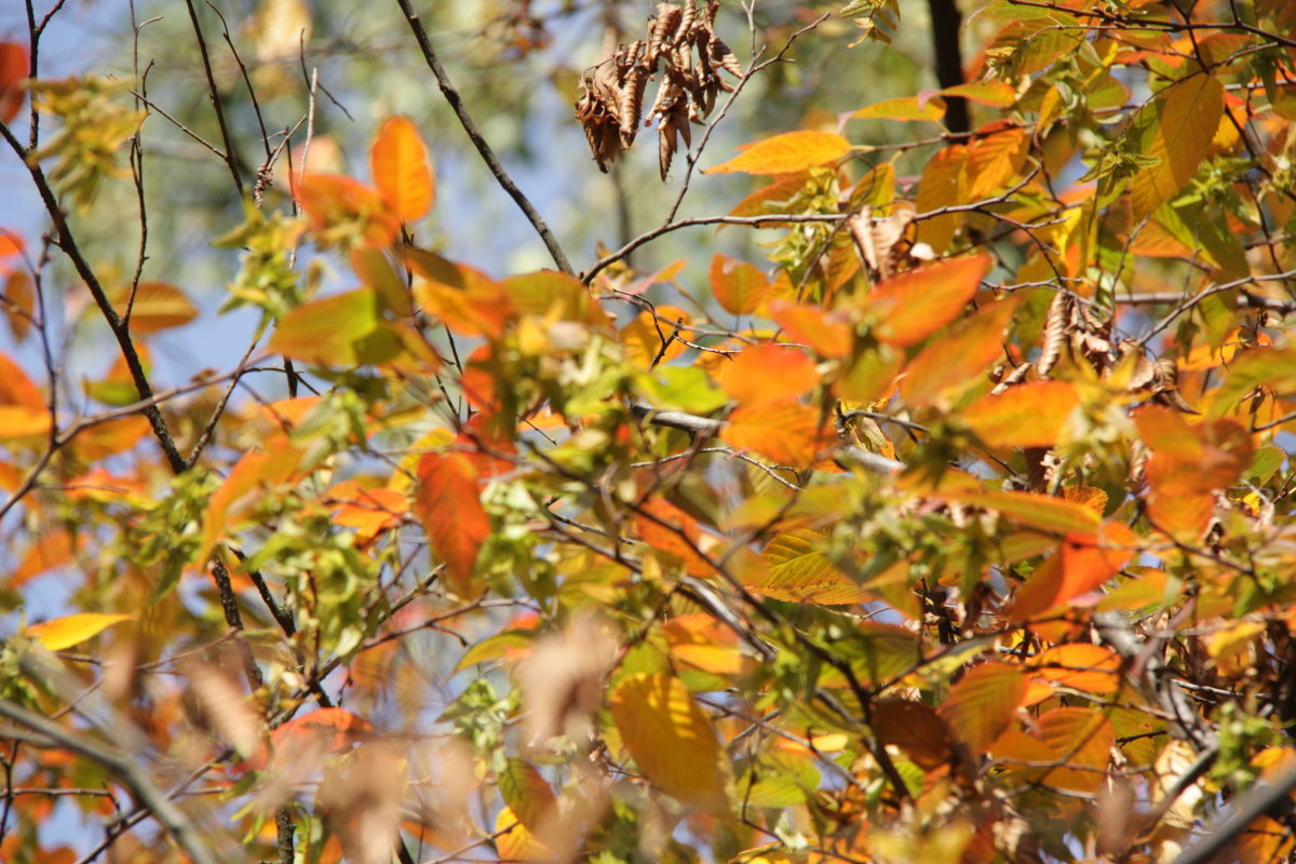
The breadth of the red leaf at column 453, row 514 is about 1.1 inches.
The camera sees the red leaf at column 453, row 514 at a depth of 25.8 inches.
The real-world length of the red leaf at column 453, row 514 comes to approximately 2.5 inches.
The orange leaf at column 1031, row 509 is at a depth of 25.0 inches.
